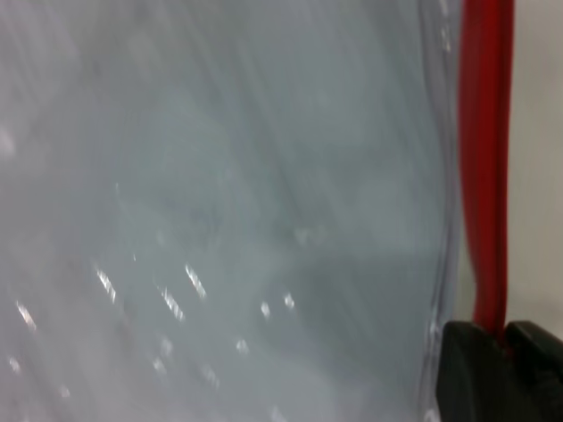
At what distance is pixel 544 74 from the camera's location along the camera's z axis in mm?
230

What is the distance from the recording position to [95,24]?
0.742 feet

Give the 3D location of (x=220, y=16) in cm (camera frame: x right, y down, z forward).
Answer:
(-2.5, -8.1, 22.8)

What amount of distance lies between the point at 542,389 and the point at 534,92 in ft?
0.506

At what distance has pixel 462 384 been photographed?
0.331ft

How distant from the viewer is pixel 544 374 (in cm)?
11.0

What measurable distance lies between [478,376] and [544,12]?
0.193m

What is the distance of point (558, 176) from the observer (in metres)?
0.222

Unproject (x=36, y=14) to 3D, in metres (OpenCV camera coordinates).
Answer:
(-0.102, -0.081, 0.227)

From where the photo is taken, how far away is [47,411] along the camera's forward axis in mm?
190

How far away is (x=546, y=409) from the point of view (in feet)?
0.361

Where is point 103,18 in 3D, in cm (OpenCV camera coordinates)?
(-7.4, -8.0, 22.7)

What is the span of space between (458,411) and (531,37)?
186 millimetres

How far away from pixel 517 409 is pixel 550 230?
0.470 ft

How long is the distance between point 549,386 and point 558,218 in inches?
5.03

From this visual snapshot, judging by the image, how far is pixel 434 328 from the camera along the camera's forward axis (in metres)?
0.186

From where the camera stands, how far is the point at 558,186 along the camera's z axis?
0.726 ft
